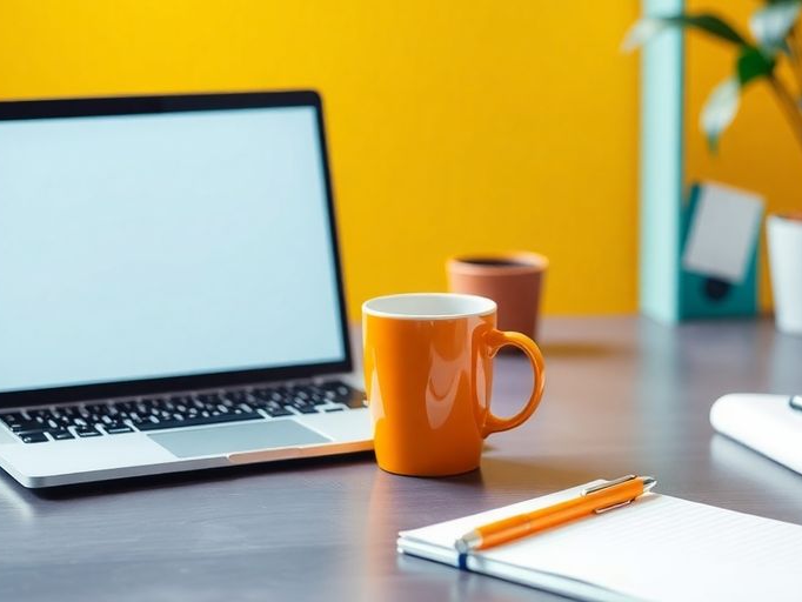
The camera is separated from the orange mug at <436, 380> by 1.2 metres.
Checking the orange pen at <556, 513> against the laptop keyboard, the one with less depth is the orange pen.
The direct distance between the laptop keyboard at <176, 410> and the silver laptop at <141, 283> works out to 0.1 metres.
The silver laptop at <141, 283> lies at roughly 1.4 metres from the camera.
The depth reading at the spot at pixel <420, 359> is 1.2 metres.
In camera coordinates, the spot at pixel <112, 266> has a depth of 1.4 metres.
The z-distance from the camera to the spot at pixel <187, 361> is 1.4 metres.
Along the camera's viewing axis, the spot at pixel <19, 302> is 1.3 metres out.
